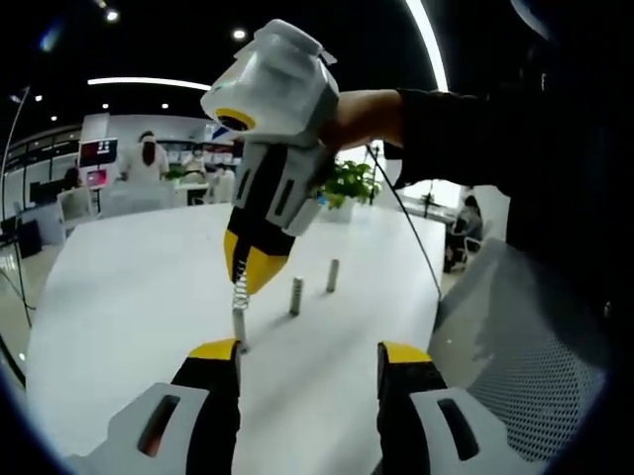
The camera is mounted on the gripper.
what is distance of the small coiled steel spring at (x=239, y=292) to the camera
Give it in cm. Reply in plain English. The distance between the lens and the small coiled steel spring at (x=239, y=292) is 17.4 cm.
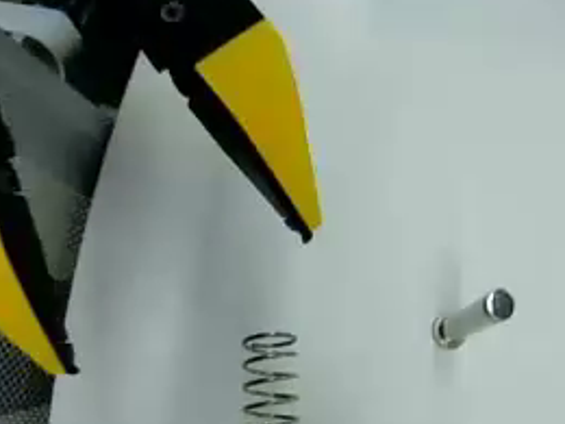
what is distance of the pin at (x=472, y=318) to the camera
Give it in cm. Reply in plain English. The distance between the lens and the pin at (x=472, y=318) is 16.3 cm.
